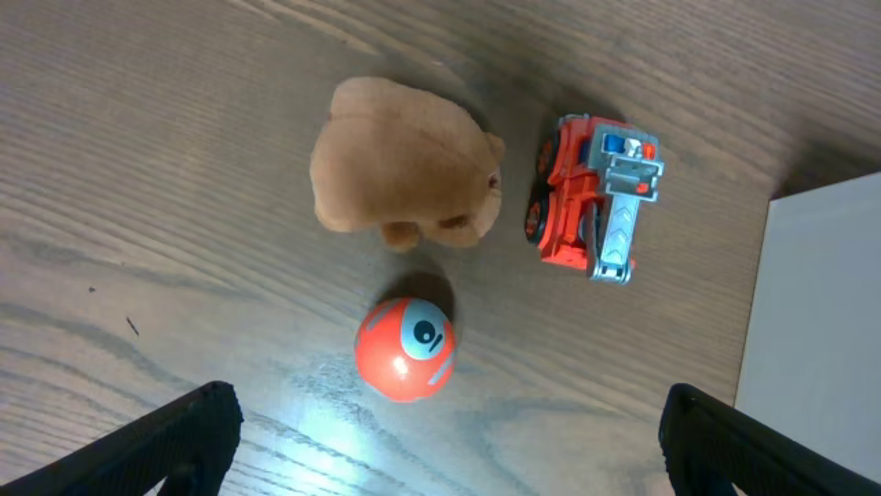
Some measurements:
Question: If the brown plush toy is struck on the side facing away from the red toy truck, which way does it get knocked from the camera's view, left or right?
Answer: right

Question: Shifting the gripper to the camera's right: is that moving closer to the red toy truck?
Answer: yes

